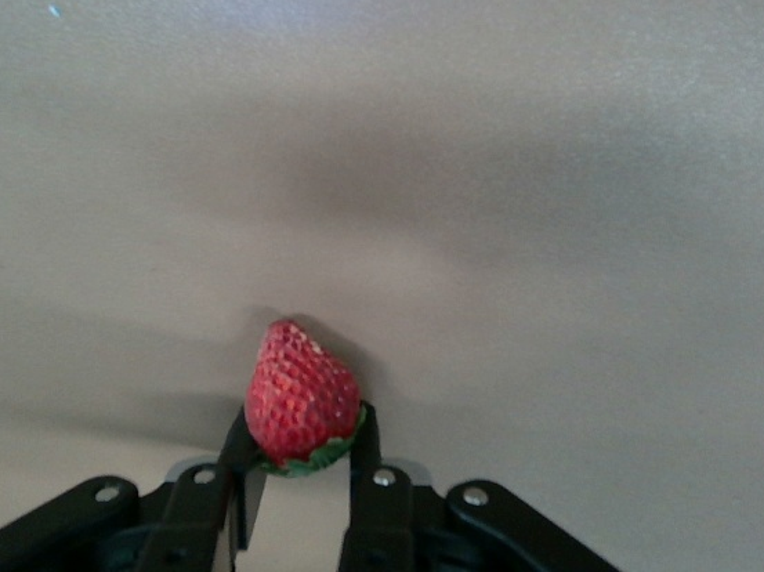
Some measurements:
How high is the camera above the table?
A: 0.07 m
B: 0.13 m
B
